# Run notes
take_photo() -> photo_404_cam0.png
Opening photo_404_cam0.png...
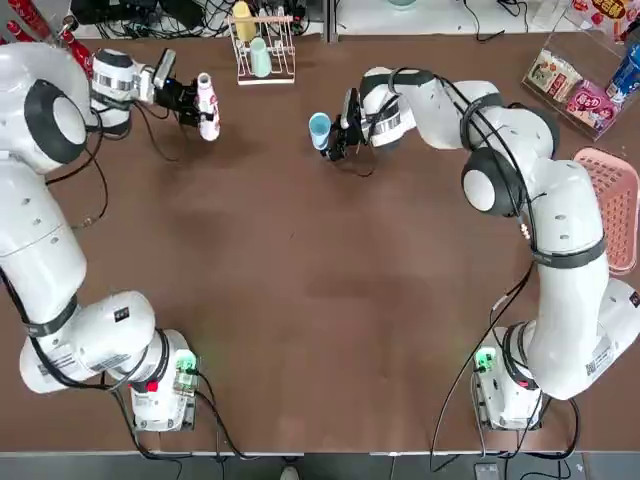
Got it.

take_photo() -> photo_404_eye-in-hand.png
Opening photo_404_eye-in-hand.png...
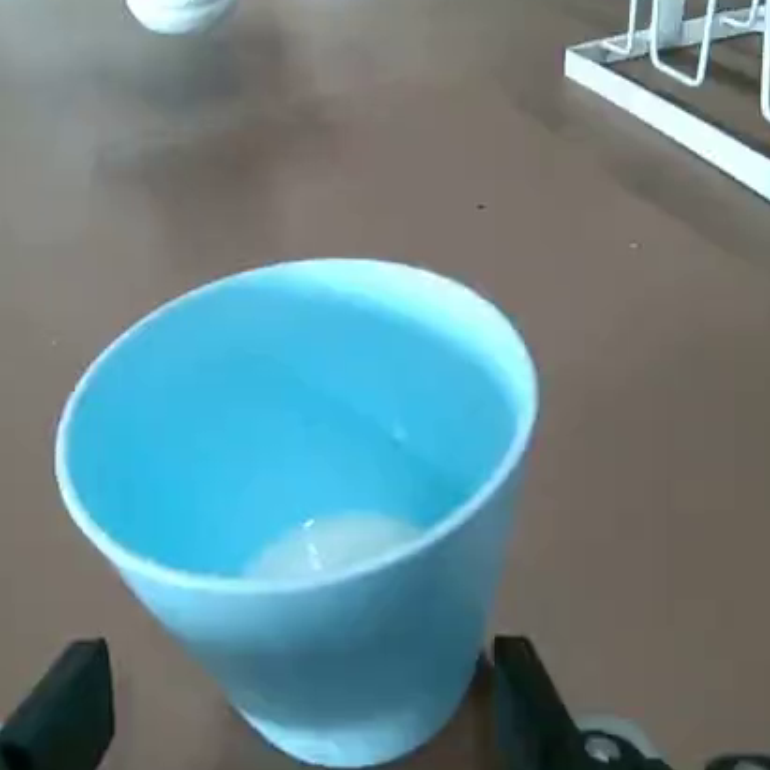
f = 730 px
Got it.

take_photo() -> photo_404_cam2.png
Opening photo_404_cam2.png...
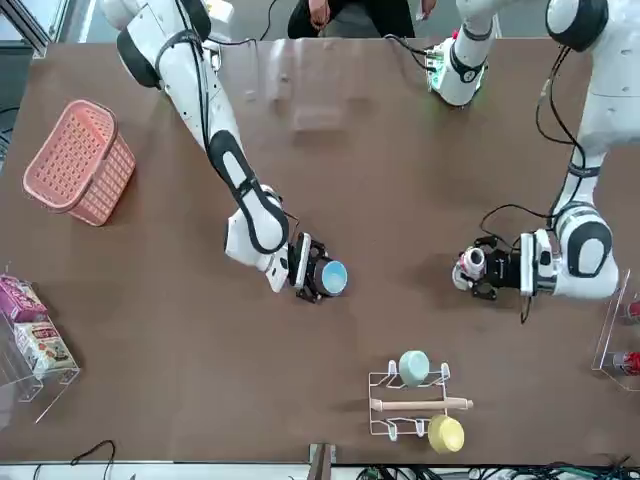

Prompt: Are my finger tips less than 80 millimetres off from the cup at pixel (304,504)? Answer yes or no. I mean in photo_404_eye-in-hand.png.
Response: yes

